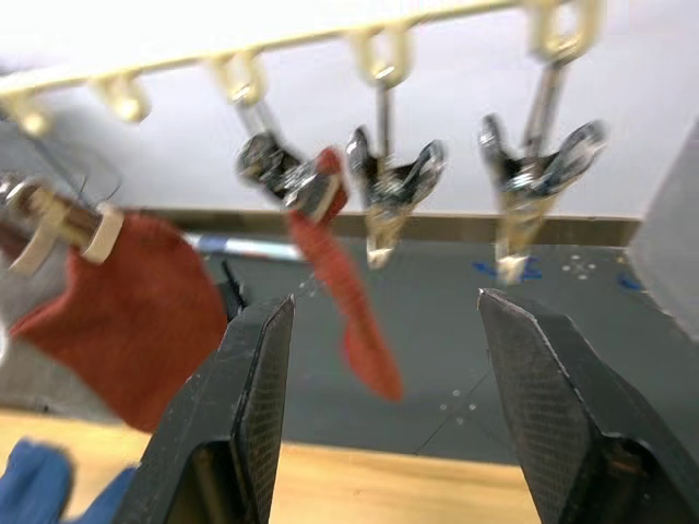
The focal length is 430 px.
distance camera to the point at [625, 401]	0.063 m
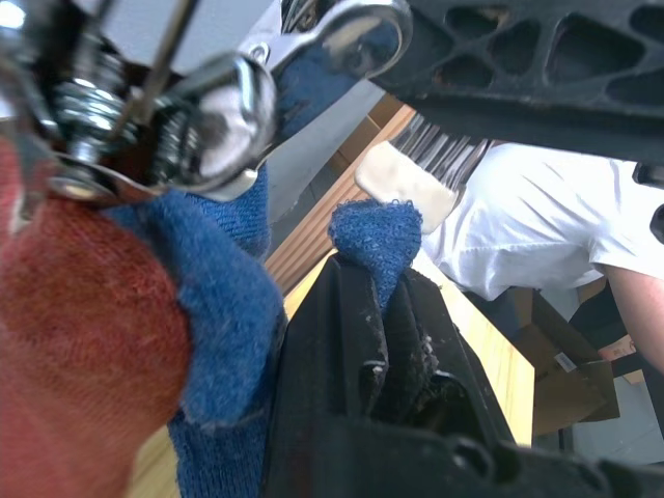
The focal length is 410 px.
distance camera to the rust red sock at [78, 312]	0.062 m
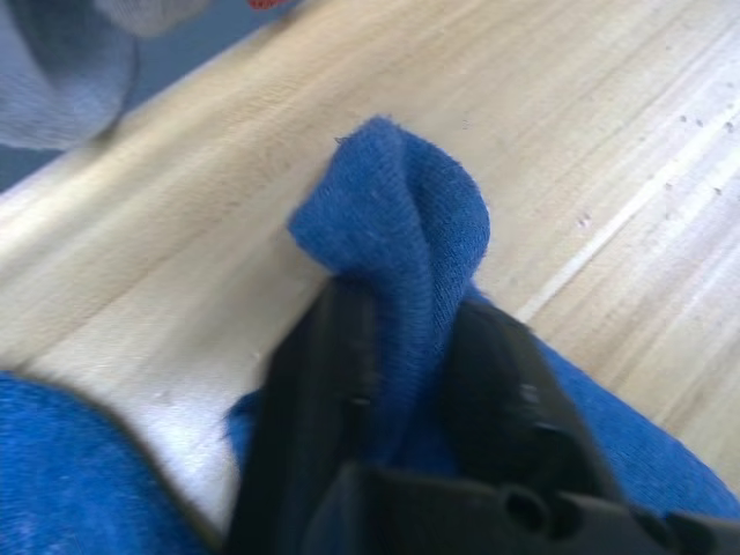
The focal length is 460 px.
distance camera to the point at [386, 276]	0.080 m
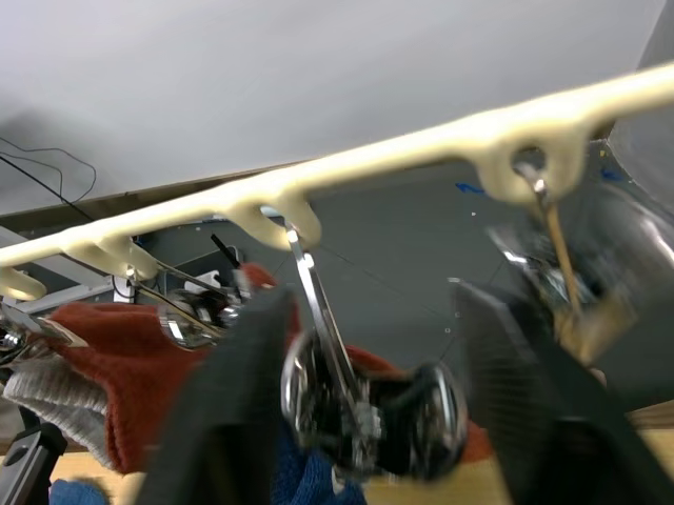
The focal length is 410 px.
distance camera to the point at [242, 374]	0.068 m
